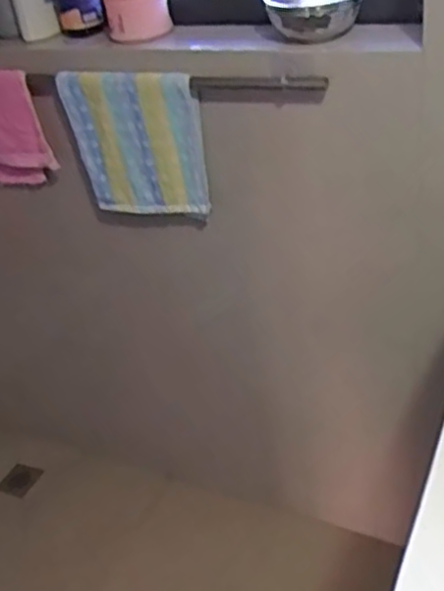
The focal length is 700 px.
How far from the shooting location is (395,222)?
3.841 feet

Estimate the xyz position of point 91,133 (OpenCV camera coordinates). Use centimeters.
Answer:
(-21.5, -26.9, 115.1)

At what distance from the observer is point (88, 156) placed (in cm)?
117.1

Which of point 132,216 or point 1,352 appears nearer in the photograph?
point 132,216

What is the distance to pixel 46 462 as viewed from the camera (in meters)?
1.796

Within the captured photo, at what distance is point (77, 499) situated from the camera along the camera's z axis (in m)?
1.693

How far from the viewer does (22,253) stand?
1553mm

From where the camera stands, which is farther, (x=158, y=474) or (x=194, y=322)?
(x=158, y=474)

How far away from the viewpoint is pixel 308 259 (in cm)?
125.8

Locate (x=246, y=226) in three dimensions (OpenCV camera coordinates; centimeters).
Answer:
(4.3, -12.4, 123.8)

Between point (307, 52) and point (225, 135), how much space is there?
180mm

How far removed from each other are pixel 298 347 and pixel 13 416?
873 mm

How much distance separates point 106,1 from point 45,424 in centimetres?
110.2

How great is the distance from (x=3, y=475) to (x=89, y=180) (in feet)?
3.152

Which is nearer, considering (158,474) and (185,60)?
(185,60)

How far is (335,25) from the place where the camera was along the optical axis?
95.2cm

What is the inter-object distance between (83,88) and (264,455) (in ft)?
2.809

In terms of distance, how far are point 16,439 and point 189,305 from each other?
720mm

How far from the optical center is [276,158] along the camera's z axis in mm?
1116

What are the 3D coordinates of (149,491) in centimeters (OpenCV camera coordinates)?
(-17.0, 46.1, 164.7)

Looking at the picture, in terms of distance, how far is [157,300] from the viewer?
1469mm

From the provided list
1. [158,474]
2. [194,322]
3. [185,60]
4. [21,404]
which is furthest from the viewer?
[21,404]

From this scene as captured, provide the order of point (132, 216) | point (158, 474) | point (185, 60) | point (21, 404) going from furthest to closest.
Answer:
point (21, 404)
point (158, 474)
point (132, 216)
point (185, 60)
